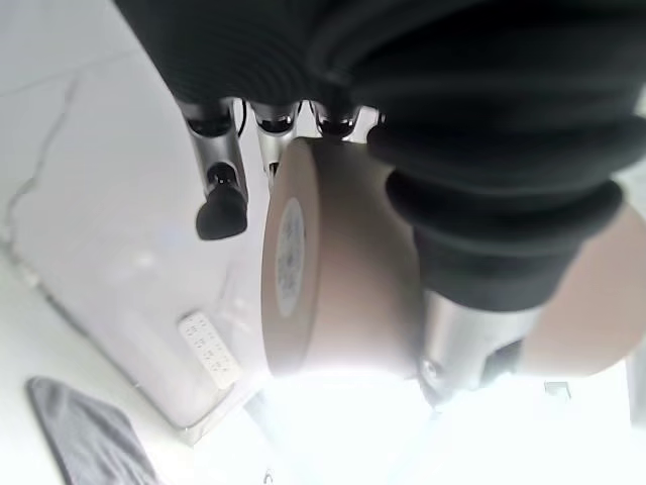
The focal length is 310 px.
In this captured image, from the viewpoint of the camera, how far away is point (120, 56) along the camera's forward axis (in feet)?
2.163

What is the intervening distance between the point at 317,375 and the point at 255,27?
0.087 meters

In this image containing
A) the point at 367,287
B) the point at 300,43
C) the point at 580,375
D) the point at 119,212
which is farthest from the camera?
the point at 119,212

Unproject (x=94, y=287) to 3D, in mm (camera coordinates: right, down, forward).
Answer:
(-491, 62, 659)

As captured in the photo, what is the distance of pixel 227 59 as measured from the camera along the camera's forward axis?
72 mm

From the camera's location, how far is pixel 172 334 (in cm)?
75.4

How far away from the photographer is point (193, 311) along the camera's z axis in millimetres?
779

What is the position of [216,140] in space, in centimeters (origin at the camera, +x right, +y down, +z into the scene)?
(-4.0, -4.2, 11.2)

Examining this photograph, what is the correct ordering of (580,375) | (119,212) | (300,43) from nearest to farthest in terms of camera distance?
(300,43) < (580,375) < (119,212)

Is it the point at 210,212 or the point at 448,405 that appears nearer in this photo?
the point at 448,405

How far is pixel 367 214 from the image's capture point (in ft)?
0.287

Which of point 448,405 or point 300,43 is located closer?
point 300,43

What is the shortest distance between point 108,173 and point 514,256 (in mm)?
801

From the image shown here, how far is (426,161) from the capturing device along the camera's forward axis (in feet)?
0.189

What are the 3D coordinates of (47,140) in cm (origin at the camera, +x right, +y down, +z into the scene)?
(-53.9, -22.5, 60.1)

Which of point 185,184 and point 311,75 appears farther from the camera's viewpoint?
point 185,184

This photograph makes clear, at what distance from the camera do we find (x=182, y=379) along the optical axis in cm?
77.2

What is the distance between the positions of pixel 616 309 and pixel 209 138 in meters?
0.148

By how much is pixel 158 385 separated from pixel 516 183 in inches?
34.41

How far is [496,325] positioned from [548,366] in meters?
0.053

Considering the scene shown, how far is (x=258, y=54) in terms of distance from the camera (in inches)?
2.71

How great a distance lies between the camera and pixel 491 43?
0.044 metres

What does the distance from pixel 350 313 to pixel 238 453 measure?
0.970 m
